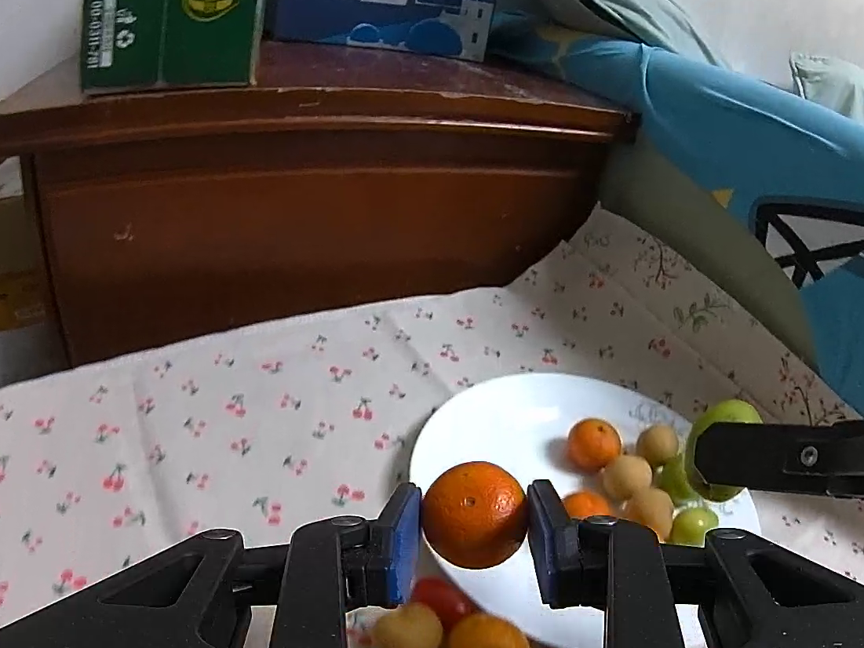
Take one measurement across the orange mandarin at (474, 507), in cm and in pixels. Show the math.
Real size ~ 2.8 cm
Endpoints: (474, 461), (474, 569)
Apparent size = 569 - 461 = 108 px
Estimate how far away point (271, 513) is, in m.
0.27
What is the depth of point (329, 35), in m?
0.54
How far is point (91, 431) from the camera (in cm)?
28.2
